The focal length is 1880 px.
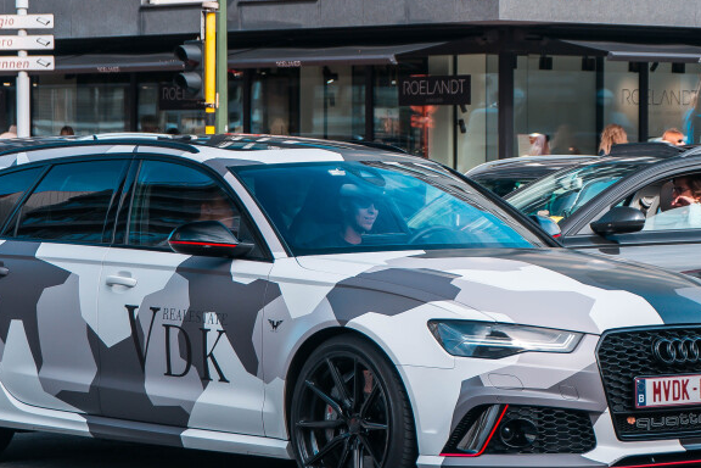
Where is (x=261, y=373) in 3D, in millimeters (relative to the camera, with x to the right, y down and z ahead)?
(-376, 588, 8042)

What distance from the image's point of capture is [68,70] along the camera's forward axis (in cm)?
2989

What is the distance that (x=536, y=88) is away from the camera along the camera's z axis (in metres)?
26.0

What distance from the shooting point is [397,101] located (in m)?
26.9

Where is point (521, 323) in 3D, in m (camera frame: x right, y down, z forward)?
(0.68, 0.36, 7.47)

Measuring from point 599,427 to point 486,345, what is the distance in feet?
1.87

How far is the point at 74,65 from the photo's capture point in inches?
1172

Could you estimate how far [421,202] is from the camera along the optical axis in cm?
868

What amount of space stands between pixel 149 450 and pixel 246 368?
7.41ft

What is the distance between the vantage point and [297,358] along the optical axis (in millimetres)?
7910

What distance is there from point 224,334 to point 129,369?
66 cm

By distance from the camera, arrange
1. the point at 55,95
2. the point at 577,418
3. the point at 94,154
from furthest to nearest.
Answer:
the point at 55,95 > the point at 94,154 > the point at 577,418

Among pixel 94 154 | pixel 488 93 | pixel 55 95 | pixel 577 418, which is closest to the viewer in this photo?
pixel 577 418

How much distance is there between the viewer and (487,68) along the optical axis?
26048 millimetres

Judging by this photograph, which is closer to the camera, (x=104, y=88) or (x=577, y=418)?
(x=577, y=418)

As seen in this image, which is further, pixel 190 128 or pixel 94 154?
pixel 190 128

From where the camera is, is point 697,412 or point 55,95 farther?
point 55,95

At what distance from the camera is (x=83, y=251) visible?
8.99m

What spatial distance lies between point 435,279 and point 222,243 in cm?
110

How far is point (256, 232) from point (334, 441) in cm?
106

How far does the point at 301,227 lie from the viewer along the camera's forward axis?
832 centimetres

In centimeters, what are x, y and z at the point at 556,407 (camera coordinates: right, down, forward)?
(81, 69, 743)

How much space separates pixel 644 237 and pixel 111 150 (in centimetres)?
364
